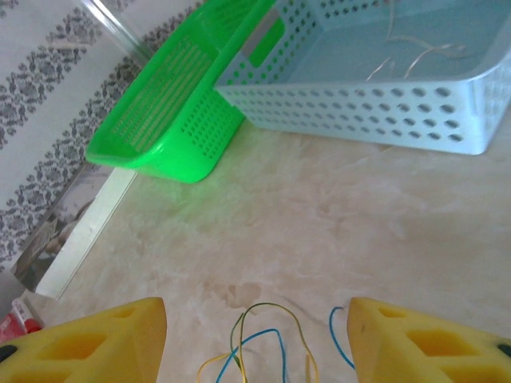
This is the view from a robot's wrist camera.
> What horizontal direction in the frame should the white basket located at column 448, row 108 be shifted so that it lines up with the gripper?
left
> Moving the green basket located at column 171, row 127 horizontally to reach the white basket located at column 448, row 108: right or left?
right
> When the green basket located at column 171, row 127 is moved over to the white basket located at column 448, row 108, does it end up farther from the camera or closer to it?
closer
